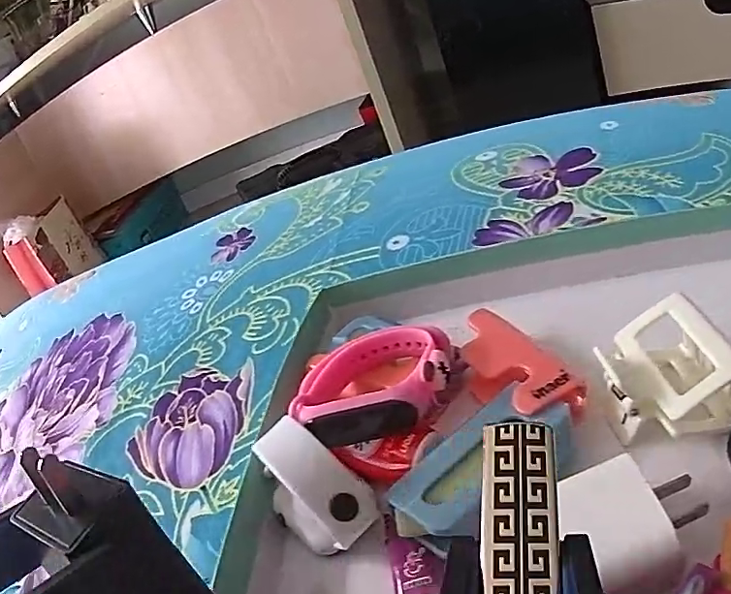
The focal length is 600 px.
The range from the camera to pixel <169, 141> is 163.7 centimeters.
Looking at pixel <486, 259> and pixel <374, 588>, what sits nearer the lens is pixel <374, 588>.
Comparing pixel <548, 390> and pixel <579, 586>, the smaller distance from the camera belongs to pixel <579, 586>.
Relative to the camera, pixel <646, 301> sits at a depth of 25.0 centimeters.
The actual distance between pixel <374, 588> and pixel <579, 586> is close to 12.5 centimeters.
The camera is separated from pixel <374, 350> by 25.3 centimeters.
